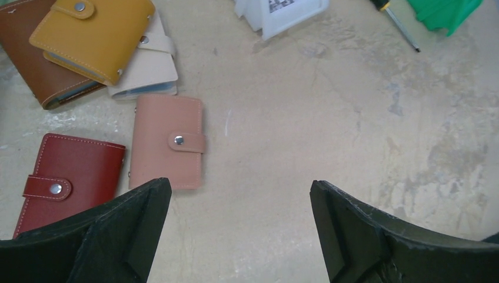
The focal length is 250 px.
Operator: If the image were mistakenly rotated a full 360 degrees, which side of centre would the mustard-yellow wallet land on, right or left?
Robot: Left.
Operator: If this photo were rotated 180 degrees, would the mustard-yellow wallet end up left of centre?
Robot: No.
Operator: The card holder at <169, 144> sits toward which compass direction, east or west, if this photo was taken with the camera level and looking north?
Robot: West.
